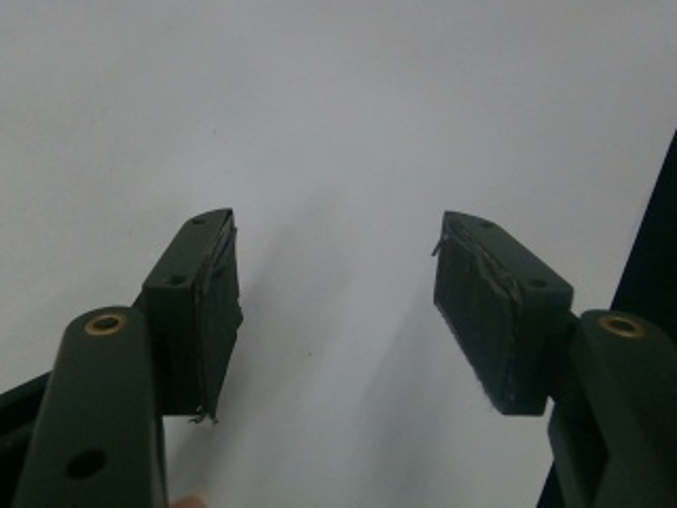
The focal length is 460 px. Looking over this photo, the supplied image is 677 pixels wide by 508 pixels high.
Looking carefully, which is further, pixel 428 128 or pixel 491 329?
pixel 428 128

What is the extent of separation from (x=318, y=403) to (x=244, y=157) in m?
0.08

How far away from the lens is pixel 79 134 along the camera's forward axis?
134 millimetres

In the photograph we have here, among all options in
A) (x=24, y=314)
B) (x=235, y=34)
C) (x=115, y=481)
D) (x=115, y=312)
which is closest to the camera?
(x=115, y=481)

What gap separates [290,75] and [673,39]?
18.6cm

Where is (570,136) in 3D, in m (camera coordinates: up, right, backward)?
(0.046, 0.091, -0.186)

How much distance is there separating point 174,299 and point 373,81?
0.12 metres

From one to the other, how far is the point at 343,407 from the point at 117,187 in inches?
3.65

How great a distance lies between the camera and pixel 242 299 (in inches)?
5.20

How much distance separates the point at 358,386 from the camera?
0.438 ft

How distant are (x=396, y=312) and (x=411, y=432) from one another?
0.04 meters

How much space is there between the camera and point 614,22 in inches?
8.48

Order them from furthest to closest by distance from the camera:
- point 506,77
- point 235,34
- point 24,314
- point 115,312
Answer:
point 506,77, point 235,34, point 24,314, point 115,312

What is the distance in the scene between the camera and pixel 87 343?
6.7 cm

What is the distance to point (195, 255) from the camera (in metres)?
0.08

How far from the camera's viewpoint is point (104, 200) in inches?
5.13

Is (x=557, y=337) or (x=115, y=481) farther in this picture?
(x=557, y=337)

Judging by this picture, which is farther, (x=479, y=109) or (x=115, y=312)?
(x=479, y=109)

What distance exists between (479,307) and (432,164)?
0.280 ft

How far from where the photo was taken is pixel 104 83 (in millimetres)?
142

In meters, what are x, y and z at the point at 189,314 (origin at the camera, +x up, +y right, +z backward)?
(-0.010, -0.025, -0.075)

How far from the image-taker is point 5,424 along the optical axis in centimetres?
6.5

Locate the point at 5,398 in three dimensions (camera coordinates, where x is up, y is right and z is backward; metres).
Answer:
(-0.022, -0.051, -0.066)
